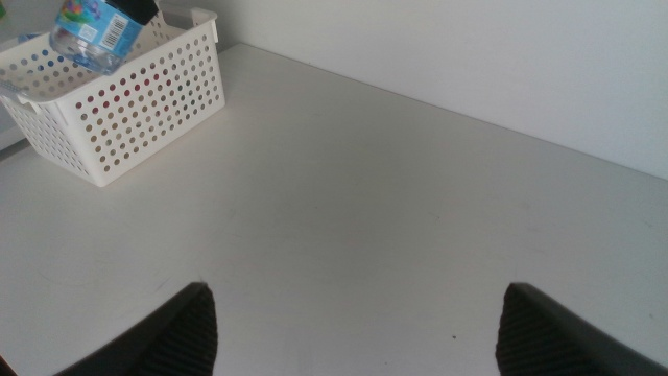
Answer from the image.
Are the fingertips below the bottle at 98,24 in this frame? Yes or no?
Yes
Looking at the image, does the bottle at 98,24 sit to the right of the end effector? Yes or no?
No
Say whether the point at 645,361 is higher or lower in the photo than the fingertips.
Lower
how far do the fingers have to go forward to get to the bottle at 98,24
0.334 metres
